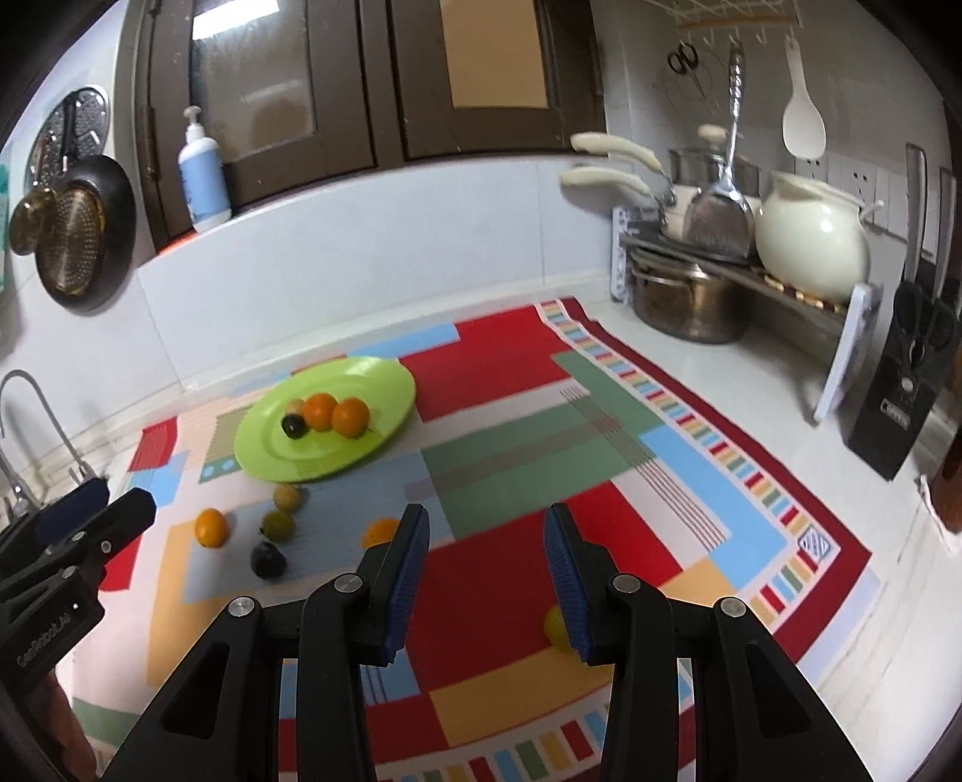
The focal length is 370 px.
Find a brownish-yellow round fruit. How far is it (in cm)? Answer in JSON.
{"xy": [211, 530], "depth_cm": 24.5}
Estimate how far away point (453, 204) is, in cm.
44.0
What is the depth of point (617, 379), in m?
0.405
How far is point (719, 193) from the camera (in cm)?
33.3
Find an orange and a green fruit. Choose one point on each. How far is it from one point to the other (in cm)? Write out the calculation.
Orange: pixel (352, 416), depth ≈ 33.7 cm
Green fruit: pixel (275, 525), depth ≈ 25.2 cm
Difference across the image ≈ 9.6 cm
Depth difference = 33.7 - 25.2 = 8.5 cm
Straight-line distance = √(difference across the image² + depth difference²) = √(9.6² + 8.5²) = 12.8 cm
